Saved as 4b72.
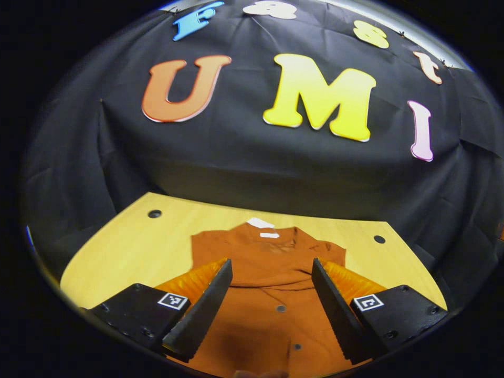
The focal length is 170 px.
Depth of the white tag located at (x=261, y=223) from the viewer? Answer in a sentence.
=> I'd estimate 558 millimeters.
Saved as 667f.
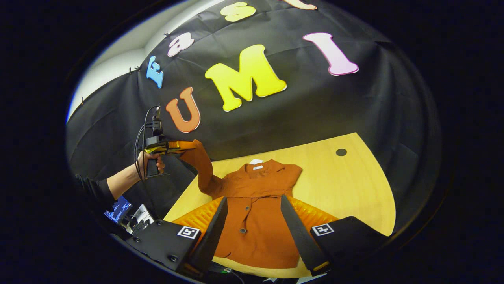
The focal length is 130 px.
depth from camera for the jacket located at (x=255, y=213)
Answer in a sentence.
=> The jacket located at (x=255, y=213) sits about 412 millimeters away.
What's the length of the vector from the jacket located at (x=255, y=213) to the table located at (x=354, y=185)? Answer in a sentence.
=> My estimate is 385 millimeters.
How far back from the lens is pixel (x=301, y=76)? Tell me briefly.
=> Approximately 464 millimeters.
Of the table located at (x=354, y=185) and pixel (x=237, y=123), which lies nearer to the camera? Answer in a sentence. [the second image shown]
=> The table located at (x=354, y=185) is nearer the lens.
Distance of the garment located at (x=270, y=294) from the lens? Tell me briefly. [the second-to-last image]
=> Looks like 283 millimeters.
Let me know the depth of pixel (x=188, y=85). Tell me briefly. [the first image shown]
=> Depth: 419 millimeters.
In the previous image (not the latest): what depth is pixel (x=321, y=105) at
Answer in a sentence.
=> I'd say 416 millimeters.
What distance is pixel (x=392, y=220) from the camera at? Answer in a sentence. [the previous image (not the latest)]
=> It's about 569 millimeters away.
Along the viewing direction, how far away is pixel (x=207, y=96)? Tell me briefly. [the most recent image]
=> Roughly 648 millimeters from the viewpoint.
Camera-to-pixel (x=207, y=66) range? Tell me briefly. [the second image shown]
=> 540 millimeters from the camera.
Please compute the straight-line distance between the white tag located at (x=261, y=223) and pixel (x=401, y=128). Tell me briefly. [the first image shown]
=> Roughly 666 millimeters in a straight line.
